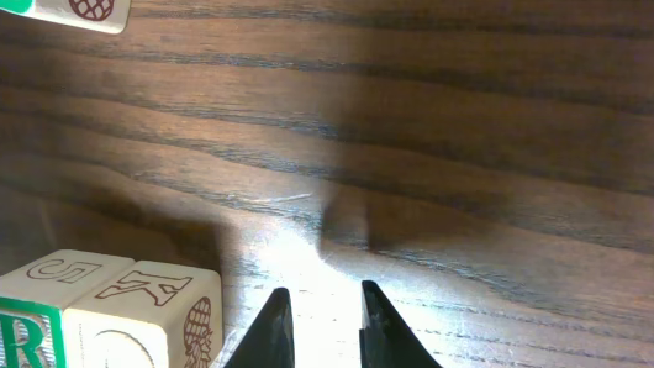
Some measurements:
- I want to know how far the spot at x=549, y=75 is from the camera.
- 9.3 centimeters
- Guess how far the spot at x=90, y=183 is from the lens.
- 12.5 centimeters
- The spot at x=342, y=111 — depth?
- 10.4 centimeters
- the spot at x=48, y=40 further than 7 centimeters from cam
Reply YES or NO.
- YES
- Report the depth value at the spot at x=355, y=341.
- 11.8 centimeters
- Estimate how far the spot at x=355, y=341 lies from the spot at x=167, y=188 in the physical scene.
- 7.2 centimeters
